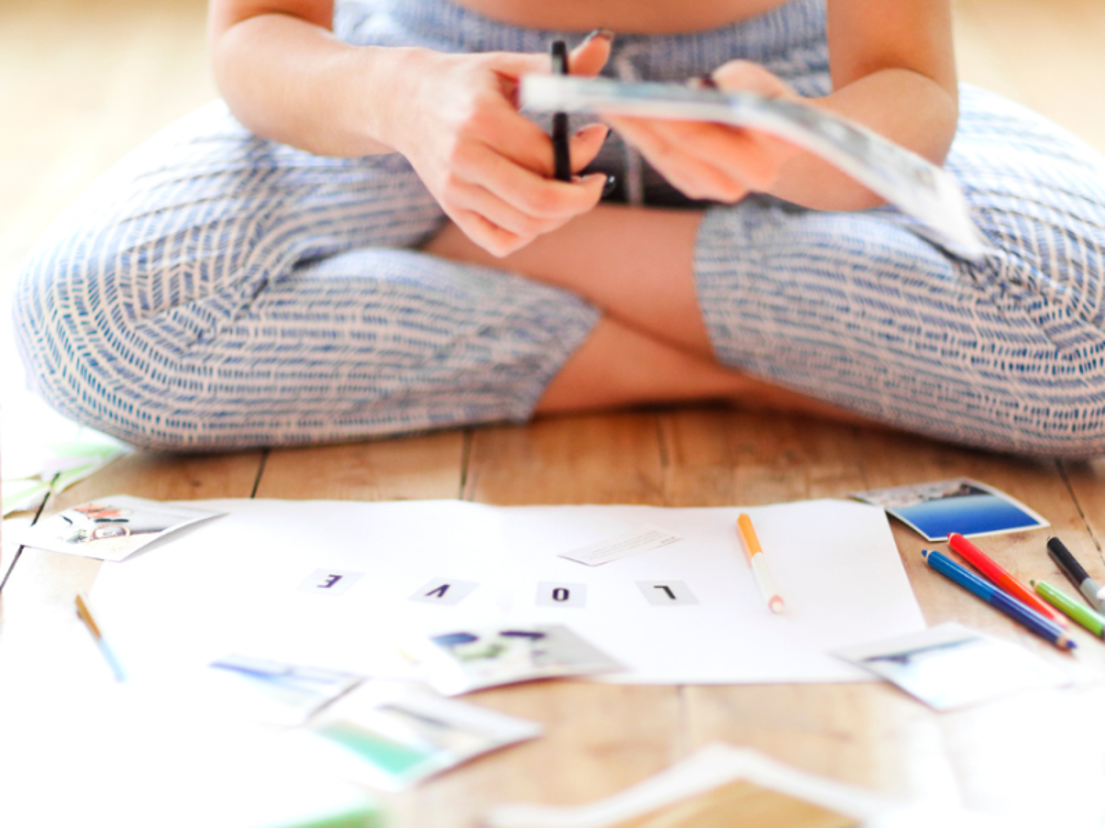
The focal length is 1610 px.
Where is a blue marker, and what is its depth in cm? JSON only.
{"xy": [1000, 600], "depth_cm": 82.5}
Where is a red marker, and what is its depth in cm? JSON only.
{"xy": [1002, 577], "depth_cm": 84.5}
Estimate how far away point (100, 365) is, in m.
0.973
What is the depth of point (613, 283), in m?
1.081
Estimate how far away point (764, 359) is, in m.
1.052
